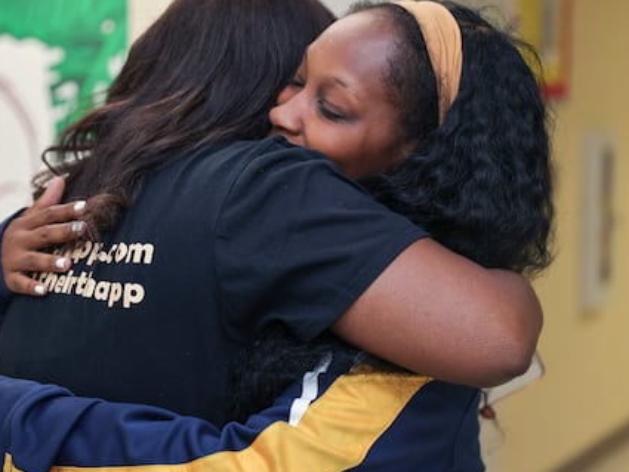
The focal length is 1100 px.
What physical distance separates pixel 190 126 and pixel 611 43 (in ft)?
11.9

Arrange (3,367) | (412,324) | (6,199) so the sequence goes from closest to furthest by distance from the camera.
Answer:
(412,324), (3,367), (6,199)

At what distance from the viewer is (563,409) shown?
4.25m

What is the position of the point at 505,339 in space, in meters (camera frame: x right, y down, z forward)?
(0.18, 0.10, 1.06)

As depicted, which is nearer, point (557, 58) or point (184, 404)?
point (184, 404)

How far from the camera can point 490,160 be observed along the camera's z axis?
1133mm

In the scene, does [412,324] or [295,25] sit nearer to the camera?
[412,324]

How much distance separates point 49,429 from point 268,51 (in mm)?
483

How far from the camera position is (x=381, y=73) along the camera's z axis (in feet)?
3.77

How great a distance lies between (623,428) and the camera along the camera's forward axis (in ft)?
16.2

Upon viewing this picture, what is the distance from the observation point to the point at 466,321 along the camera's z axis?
1.05 metres

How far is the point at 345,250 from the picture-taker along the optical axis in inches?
40.6

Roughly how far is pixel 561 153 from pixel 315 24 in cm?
285

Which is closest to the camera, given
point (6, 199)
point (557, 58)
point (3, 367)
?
point (3, 367)

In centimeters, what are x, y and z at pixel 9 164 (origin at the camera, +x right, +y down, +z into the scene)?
(-75, -18, 271)

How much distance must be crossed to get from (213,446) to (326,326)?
16 centimetres

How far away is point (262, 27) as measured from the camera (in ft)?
4.16

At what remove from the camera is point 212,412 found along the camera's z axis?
1.12 metres

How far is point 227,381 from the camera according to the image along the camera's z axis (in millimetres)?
1112

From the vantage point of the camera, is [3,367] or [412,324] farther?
[3,367]

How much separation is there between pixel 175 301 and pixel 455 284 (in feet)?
0.89

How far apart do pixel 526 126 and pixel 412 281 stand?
0.81 feet

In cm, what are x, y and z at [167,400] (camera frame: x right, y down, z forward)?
(-15, 17, 112)
